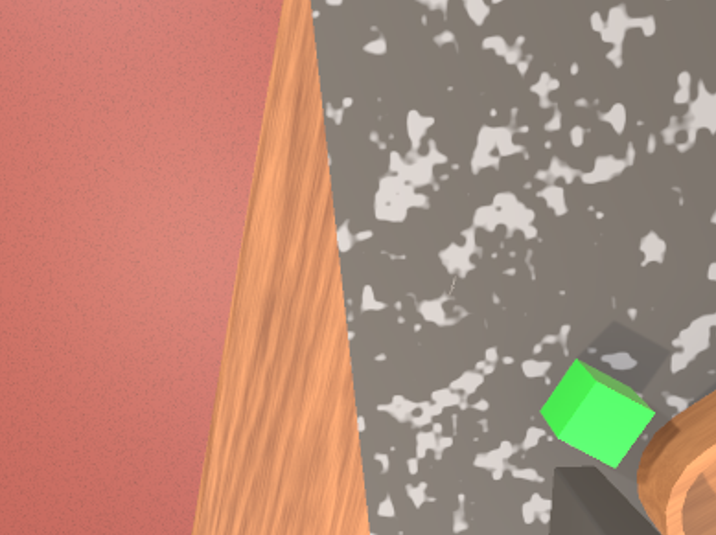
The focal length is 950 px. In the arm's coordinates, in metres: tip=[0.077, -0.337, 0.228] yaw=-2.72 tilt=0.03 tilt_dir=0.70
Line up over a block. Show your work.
Block: at (595, 412)
Going straight down, the gripper lands at: (272, 273)
Error right in the image ~ 0.098 m
Error up in the image ~ -0.038 m
Image right, in the arm's axes = (cos(yaw), sin(yaw)) = (cos(-2.72), sin(-2.72)) = (-0.912, -0.409)
Image up, in the arm's axes = (-sin(yaw), cos(yaw)) = (0.409, -0.912)
Move = error right * image right + error up * image up = 0.098 * (-0.912, -0.409) + (-0.038) * (0.409, -0.912) = (-0.105, -0.005) m
Target = tip + move = (0.077, -0.337) + (-0.105, -0.005) = (-0.028, -0.342) m
Distance to move = sqrt((-0.105)**2 + (-0.005)**2) = 0.105 m
Already lined up (within 0.02 m)? 0.105 >= 0.02, so no
